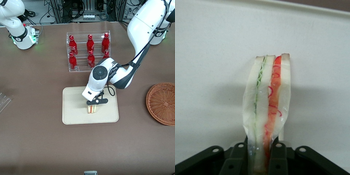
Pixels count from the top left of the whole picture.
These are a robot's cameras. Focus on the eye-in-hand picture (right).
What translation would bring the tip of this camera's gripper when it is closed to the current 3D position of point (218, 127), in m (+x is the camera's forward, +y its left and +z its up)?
(0.053, 0.068, -0.006)

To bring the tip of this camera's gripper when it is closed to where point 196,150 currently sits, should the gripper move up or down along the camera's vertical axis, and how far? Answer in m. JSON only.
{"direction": "down", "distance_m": 0.040}

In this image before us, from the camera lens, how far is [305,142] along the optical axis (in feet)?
0.73

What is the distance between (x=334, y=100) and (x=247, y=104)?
0.487ft

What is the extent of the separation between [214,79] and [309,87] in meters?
0.14

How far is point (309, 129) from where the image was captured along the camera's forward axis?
0.22m

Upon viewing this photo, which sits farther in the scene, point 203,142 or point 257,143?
point 203,142

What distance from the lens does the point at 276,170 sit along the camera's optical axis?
0.08 m

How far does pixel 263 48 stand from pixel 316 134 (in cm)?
15.9

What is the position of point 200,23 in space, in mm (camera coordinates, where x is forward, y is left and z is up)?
(194, 81, 84)

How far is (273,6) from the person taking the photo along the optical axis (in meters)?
0.19

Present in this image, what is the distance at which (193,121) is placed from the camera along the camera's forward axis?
21.4 cm

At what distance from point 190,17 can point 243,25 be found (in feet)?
0.23

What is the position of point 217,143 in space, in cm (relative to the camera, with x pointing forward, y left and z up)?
(22.0, 6.8, -8.5)

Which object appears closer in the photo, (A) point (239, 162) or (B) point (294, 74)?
(A) point (239, 162)

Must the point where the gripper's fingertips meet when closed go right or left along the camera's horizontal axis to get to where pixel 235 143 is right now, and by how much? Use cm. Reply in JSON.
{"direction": "left", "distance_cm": 4.4}

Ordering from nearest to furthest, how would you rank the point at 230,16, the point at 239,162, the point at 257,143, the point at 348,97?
1. the point at 239,162
2. the point at 257,143
3. the point at 230,16
4. the point at 348,97

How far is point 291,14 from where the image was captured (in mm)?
195

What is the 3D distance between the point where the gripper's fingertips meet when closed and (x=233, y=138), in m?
0.08

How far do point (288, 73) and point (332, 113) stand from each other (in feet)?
0.38

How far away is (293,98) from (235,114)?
0.09 meters

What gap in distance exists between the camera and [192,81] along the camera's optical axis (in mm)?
205

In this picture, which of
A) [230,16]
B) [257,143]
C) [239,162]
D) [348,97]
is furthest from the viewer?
[348,97]

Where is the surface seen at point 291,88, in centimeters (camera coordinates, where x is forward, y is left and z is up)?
(21.0, -4.4, -0.2)

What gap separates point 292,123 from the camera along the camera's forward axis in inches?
8.57

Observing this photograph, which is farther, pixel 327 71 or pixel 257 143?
pixel 327 71

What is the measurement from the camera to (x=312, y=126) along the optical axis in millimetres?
220
